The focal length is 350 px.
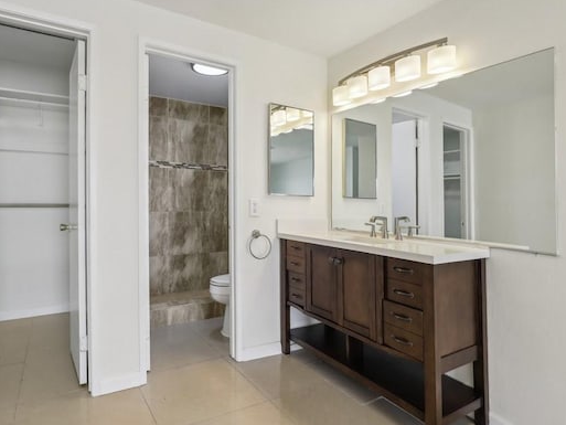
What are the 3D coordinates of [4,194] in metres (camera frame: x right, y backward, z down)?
(-2.48, -2.93, -0.16)

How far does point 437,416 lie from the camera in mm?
1544

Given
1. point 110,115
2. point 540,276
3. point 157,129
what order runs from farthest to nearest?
point 157,129 → point 110,115 → point 540,276

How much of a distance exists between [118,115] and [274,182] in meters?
1.10

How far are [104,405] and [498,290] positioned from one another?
2.10m

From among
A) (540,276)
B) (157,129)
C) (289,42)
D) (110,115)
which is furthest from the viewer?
(157,129)

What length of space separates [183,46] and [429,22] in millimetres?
1482

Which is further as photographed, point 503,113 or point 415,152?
point 415,152

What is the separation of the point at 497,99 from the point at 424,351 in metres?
1.26

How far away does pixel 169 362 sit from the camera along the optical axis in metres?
2.32

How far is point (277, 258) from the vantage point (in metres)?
2.56

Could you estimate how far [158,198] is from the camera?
3.63 m

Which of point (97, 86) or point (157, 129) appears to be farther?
point (157, 129)

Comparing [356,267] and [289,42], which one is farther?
[289,42]

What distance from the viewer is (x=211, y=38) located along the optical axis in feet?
7.32

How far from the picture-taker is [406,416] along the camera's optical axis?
6.00ft

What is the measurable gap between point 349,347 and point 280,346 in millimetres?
629

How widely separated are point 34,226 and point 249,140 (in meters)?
2.26

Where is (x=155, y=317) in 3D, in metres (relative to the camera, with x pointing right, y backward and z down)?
(-1.14, -3.01, 0.93)

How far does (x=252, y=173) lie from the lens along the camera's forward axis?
7.95 ft

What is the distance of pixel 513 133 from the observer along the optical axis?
1708mm

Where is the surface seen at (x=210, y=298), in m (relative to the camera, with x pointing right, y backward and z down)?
(-0.73, -3.39, 0.85)

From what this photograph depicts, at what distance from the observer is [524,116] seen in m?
1.67
